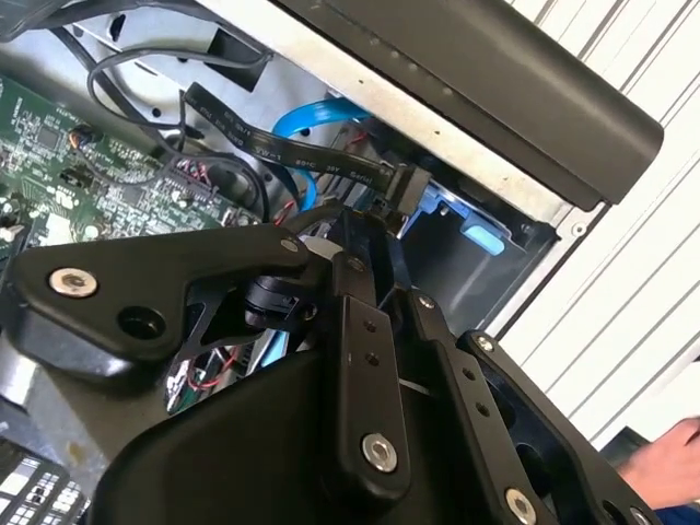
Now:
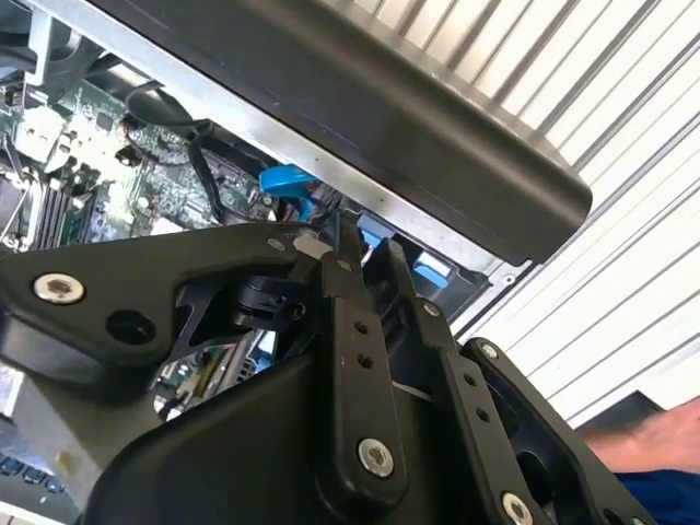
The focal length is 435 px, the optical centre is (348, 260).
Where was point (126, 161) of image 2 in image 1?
[73, 181]
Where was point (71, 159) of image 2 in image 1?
[1, 186]
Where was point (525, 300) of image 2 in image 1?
[521, 322]
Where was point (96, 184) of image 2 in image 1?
[30, 217]
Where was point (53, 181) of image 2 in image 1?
out of view
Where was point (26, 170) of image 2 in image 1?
out of view
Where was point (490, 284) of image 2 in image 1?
[557, 239]
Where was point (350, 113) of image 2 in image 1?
[405, 19]
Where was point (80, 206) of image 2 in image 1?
[9, 239]
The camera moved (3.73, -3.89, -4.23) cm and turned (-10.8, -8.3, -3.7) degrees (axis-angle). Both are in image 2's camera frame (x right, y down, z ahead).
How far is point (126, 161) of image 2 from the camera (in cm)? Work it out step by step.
Match in image 1: (73, 181)
Lens distortion: small
With the camera's turn undone = (73, 181) rotated by (10.8, 8.3, 3.7) degrees = (150, 86)
Shift in y = 86 - 161 = -75 px
Pixels from centre = 86 - 260 = -174 px
Depth = (focal length × move down - pixels from centre × move ahead) / shift = (435 × (-3.89) - (-174) × (-4.23)) / (-75) = (-1692.15 - 736.02) / (-75) = -2428.17 / (-75) = 32.4 cm
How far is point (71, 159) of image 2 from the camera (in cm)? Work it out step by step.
Match in image 1: (1, 186)
Lens distortion: small
With the camera's turn undone = (1, 186) rotated by (10.8, 8.3, 3.7) degrees = (87, 90)
Shift in y = 90 - 159 = -69 px
Pixels from centre = 90 - 260 = -170 px
Depth = (focal length × move down - pixels from centre × move ahead) / shift = (435 × (-3.89) - (-170) × (-4.23)) / (-69) = (-1692.15 - 719.1) / (-69) = -2411.25 / (-69) = 34.9 cm
